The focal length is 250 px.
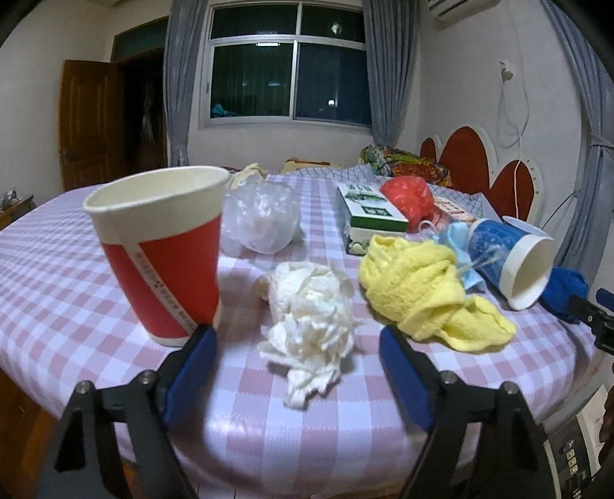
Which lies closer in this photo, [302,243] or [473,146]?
[302,243]

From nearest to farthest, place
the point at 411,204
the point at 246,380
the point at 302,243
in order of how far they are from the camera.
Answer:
the point at 246,380, the point at 302,243, the point at 411,204

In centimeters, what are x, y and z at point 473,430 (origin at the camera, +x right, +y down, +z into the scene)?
(7.9, 8.1, 6.9)

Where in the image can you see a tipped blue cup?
(510, 258)

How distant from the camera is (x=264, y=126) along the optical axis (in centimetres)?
197.9

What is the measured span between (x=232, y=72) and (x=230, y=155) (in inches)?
33.11

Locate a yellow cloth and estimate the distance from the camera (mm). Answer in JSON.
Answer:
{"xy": [422, 294], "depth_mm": 118}

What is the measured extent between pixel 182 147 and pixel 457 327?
234.6 cm

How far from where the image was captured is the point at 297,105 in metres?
1.95

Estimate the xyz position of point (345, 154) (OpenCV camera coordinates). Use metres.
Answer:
(0.356, -0.878, 2.120)

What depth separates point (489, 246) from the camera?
0.17 metres

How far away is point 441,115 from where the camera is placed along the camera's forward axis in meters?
1.52

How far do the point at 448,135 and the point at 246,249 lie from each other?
73.98 inches

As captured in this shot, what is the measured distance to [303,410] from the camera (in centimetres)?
8.2

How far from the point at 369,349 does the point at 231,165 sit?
226.0 cm

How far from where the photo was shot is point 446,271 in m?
0.12

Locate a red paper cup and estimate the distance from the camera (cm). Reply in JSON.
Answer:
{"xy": [163, 254], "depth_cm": 7.6}

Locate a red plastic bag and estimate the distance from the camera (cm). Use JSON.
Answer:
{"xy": [410, 198], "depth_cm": 27.9}

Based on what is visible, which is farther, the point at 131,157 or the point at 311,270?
the point at 131,157

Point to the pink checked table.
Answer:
(43,294)

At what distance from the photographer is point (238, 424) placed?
0.239 ft

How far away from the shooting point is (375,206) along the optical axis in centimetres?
22.4

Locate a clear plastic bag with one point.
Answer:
[263, 214]
